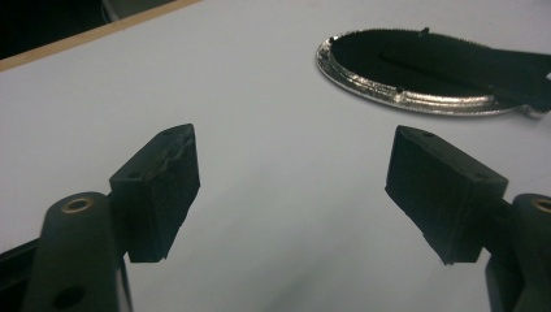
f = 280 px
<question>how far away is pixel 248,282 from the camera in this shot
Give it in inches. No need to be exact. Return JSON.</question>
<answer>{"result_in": 5}</answer>
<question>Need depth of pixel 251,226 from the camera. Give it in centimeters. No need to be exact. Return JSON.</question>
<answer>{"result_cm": 16}</answer>
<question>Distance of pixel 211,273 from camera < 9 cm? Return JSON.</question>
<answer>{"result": false}</answer>
